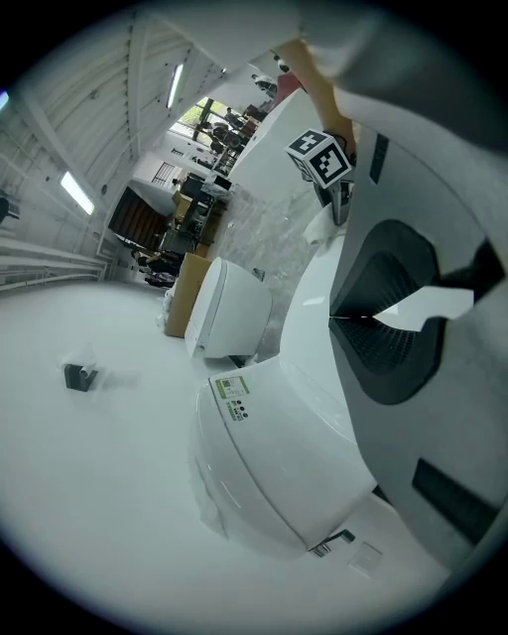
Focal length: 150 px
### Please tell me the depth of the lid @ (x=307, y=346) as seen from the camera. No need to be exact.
I'd estimate 311 millimeters.

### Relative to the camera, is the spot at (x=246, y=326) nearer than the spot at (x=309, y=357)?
no

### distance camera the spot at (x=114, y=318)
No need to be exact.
I'd estimate 1202 millimeters.

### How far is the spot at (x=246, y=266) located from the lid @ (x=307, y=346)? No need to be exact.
Around 1512 millimeters, point to point.

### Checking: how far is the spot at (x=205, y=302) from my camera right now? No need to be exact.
It's 949 millimeters away.

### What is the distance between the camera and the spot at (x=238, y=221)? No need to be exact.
Depth: 2282 millimeters.

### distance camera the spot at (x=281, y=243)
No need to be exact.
The spot at (x=281, y=243) sits about 1214 millimeters away.

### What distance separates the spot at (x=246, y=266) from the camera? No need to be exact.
Looks like 1662 millimeters.

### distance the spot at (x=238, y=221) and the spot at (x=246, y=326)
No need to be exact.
About 2093 millimeters.

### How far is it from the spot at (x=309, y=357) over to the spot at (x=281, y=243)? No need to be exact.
Approximately 1177 millimeters.

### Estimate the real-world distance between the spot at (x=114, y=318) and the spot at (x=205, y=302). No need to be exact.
About 1136 millimeters apart.

